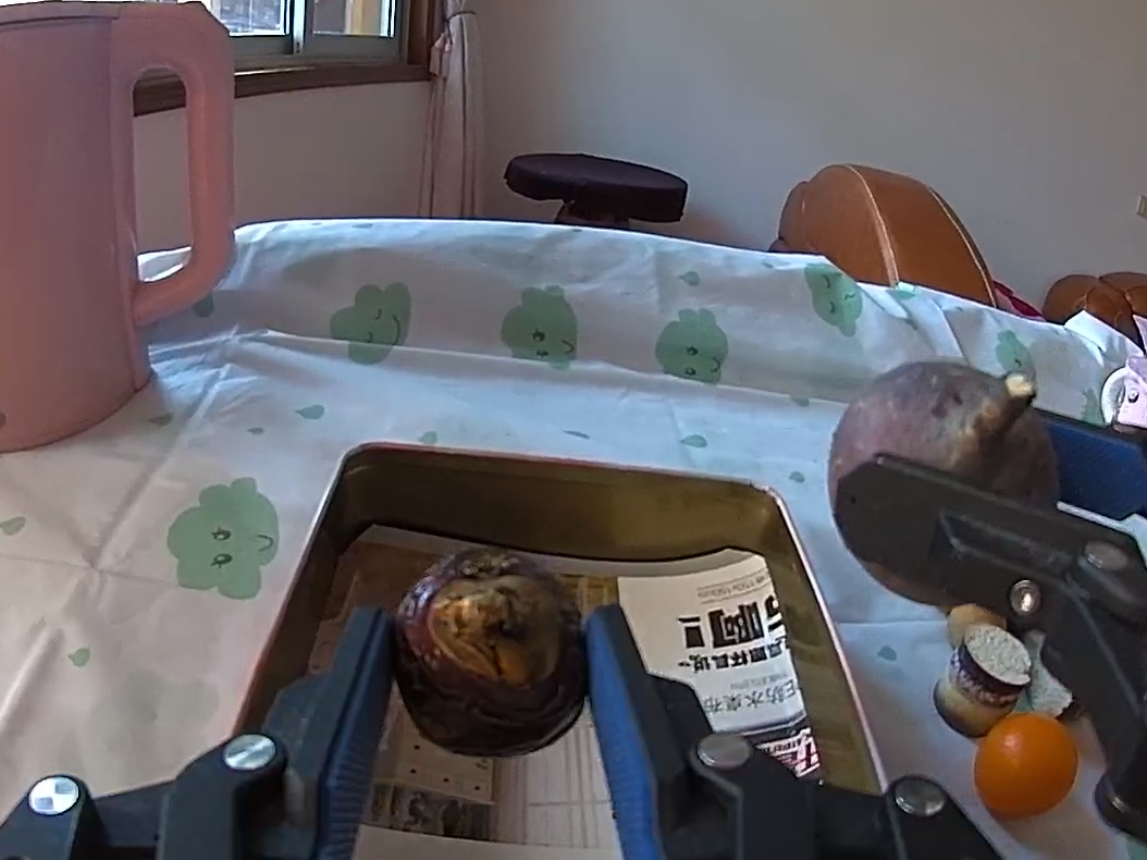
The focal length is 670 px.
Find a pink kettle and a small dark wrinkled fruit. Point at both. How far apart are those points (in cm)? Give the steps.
Pink kettle: pixel (31, 304), depth ≈ 25.2 cm
Small dark wrinkled fruit: pixel (491, 653), depth ≈ 10.8 cm
Offset in the image plane ≈ 23.8 cm
Depth offset = 25.2 - 10.8 = 14.4 cm
Straight-line distance = √(offset in the image plane² + depth offset²) = √(23.8² + 14.4²) = 27.8 cm
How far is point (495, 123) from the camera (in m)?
2.34
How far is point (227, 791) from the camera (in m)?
0.07
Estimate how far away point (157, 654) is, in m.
0.19
